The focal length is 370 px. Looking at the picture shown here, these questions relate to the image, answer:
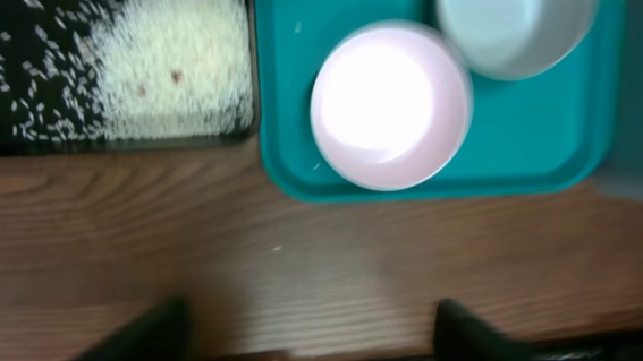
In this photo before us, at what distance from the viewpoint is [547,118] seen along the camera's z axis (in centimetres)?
33.7

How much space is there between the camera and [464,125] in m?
0.281

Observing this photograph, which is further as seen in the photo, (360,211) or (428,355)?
(428,355)

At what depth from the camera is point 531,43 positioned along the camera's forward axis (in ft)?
1.024

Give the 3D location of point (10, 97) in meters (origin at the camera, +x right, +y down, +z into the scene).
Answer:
(-0.252, -0.067, 0.290)

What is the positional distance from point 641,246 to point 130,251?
0.490 m

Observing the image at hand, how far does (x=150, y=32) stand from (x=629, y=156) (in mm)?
411

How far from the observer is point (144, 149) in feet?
0.991

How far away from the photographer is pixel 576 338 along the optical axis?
37.6 centimetres

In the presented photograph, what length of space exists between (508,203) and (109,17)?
1.255 feet

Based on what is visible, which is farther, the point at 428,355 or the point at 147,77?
the point at 428,355

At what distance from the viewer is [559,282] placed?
36.7cm

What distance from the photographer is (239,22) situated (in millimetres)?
299

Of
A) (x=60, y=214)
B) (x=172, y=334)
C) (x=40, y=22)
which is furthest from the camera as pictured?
(x=60, y=214)

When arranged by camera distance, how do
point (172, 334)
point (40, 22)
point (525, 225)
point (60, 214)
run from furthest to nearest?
point (525, 225)
point (60, 214)
point (40, 22)
point (172, 334)

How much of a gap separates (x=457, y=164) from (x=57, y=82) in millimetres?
346

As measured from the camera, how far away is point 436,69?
28.6 centimetres

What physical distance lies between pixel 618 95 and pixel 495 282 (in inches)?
7.81

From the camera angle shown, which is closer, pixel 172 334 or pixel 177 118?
pixel 172 334

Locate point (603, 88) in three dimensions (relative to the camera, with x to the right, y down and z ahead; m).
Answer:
(0.248, -0.081, 0.327)

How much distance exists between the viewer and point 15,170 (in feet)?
0.992

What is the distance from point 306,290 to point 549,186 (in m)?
0.239

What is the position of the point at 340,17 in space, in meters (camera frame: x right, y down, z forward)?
(0.016, -0.135, 0.306)
